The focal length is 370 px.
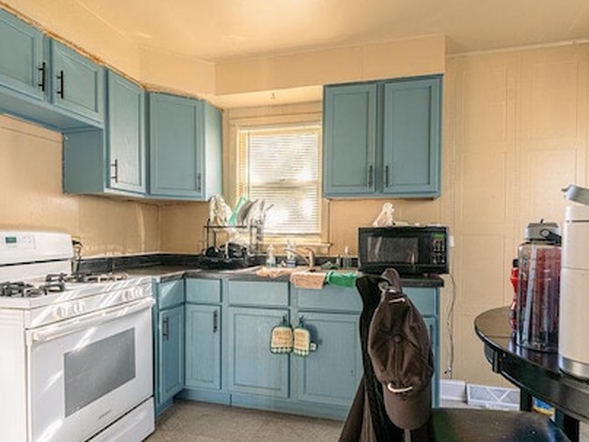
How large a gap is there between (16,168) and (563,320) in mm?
2659

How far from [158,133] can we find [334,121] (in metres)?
1.35

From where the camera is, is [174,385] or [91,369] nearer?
[91,369]

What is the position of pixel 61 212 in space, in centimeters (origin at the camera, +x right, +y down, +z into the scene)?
(-156, -5, 245)

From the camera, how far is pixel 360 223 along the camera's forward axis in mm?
2977

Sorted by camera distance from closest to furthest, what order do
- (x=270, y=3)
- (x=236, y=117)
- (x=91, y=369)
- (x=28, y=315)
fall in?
(x=28, y=315)
(x=91, y=369)
(x=270, y=3)
(x=236, y=117)

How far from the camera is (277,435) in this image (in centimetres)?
219

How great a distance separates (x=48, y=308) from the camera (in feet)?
5.05

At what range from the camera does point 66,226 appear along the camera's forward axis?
8.14 feet

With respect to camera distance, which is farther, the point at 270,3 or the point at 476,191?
the point at 476,191

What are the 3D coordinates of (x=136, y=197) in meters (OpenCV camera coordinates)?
(-1.19, -0.17, 2.77)

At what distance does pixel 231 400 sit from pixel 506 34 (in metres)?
3.20

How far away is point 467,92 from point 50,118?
9.47 feet

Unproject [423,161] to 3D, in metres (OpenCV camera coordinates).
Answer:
(0.90, -0.41, 2.59)

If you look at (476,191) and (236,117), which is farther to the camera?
(236,117)

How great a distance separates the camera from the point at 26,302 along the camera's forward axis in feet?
4.81

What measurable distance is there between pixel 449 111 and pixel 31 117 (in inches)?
112

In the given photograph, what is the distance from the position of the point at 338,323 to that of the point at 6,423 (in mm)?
1729

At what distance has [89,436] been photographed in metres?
1.75

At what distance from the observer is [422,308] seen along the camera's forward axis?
2205 millimetres

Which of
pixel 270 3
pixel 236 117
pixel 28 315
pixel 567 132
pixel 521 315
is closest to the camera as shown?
pixel 521 315

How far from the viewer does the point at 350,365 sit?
2316 millimetres

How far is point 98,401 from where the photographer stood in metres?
1.80
